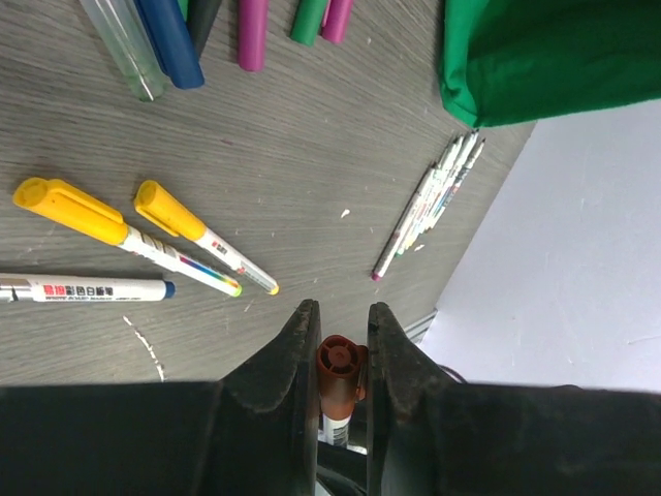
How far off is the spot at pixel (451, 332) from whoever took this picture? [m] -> 0.863 m.
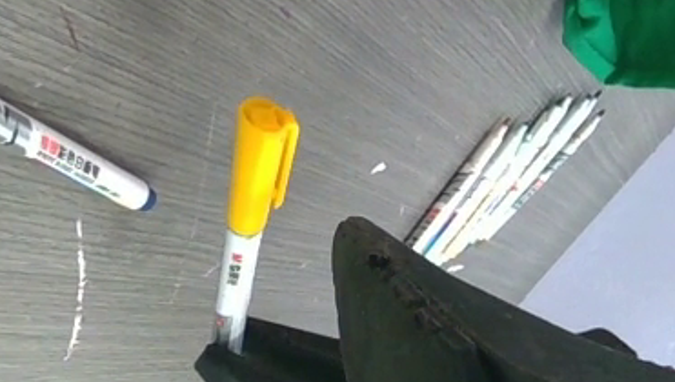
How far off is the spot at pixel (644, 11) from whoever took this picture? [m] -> 0.436 m.
